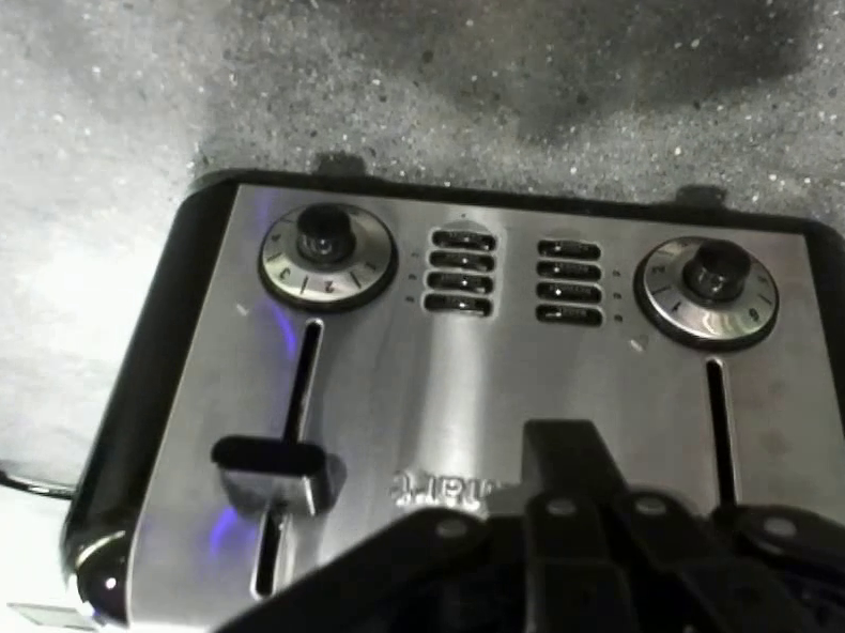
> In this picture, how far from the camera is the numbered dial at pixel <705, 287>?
28.6 cm
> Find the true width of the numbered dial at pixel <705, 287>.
5.3 cm
